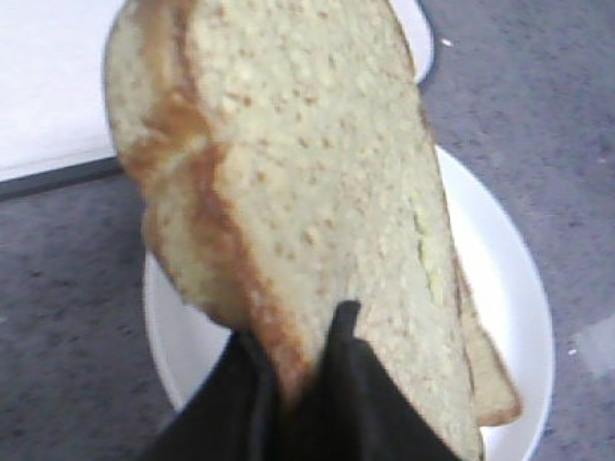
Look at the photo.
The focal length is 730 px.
- what depth is the spot at <35, 29> at
- Roughly 0.306 m.
- Where along the depth axis is the spot at <491, 44>, counting from the camera?
- Roughly 0.418 m.
- Does the camera see the spot at <531, 416> at a greater distance than the spot at <48, 430>?
- Yes.
- Of the spot at <594, 422> and the spot at <33, 262>, which has the smaller depth?
- The spot at <33, 262>.
- How far is the spot at <491, 44> from the spot at <35, 29>?
- Roughly 0.246 m.
- Find the depth of the spot at <500, 186>.
- Roughly 0.384 m.
- how far between the spot at <48, 430> and the spot at <594, 422>
- Roughly 0.248 m.
